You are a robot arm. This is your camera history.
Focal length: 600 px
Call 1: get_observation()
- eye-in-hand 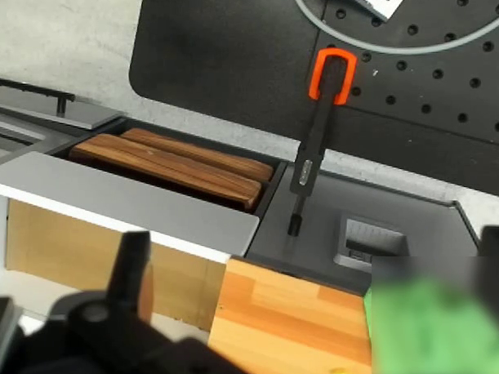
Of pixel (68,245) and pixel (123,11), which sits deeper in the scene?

Pixel (123,11).

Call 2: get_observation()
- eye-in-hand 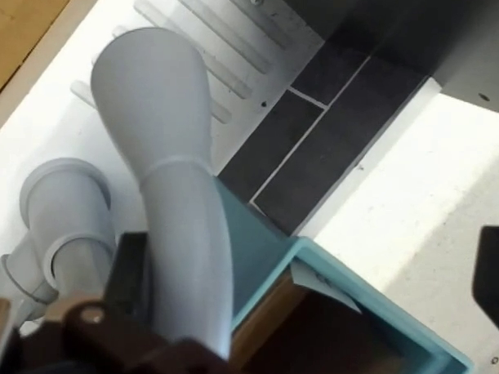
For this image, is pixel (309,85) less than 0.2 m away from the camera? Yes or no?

No.

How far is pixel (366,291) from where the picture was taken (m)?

Approximately 0.222 m.

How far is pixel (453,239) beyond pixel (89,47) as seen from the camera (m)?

Approximately 1.014 m.

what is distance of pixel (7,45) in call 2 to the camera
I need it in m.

Approximately 0.393 m.

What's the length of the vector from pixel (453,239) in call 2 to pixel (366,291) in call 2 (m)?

Approximately 1.177 m.

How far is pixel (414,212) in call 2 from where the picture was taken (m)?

Approximately 1.259 m.

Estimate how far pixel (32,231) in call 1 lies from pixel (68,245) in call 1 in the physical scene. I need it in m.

Approximately 0.057 m.

